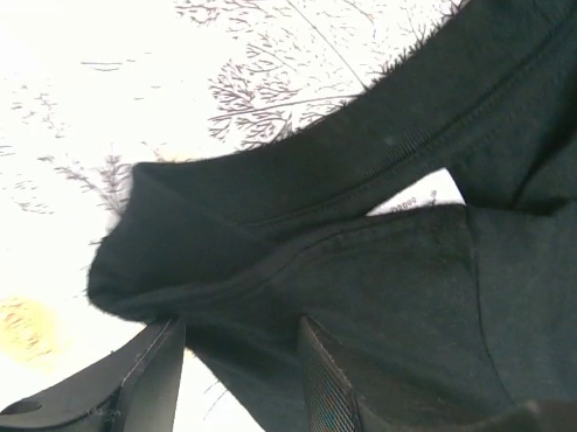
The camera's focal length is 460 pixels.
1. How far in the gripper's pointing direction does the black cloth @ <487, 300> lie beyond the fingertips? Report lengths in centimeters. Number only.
0.9
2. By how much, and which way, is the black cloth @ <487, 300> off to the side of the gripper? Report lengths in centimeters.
right by 8.5
